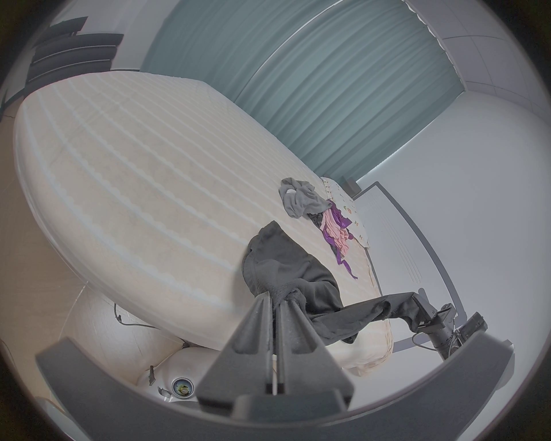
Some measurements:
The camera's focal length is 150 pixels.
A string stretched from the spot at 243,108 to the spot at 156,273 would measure 176 cm.
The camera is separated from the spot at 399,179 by 118 cm.
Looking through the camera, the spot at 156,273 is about 19 cm away.
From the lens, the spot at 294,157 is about 126 cm away.
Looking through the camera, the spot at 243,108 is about 137 cm away.
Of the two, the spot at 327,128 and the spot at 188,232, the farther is the spot at 327,128.
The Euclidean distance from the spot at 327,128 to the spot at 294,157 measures 62 cm.
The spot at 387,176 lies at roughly 134 cm from the camera.
